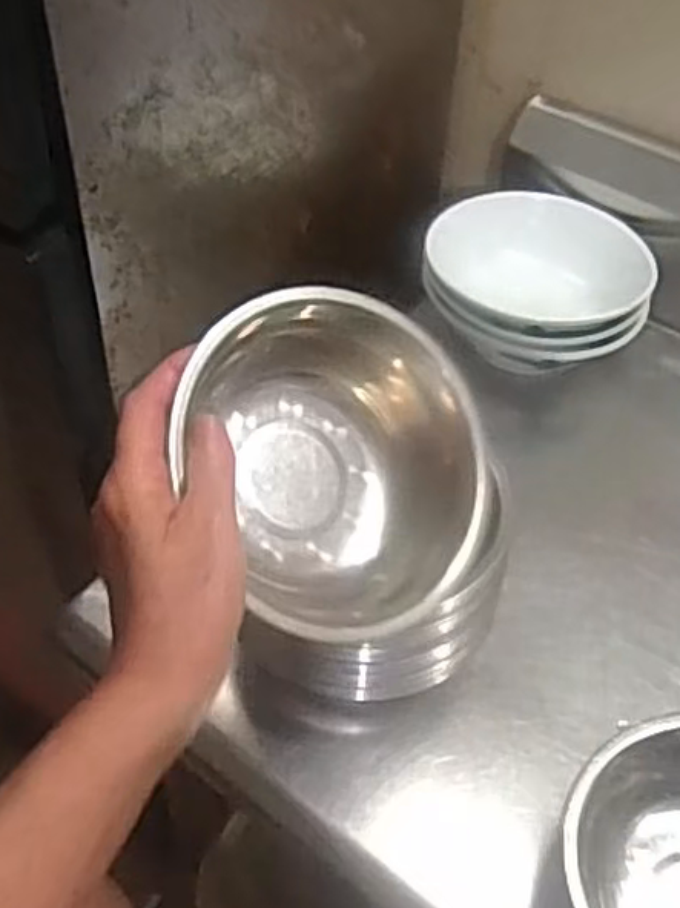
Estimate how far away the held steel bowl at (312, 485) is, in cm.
45.3
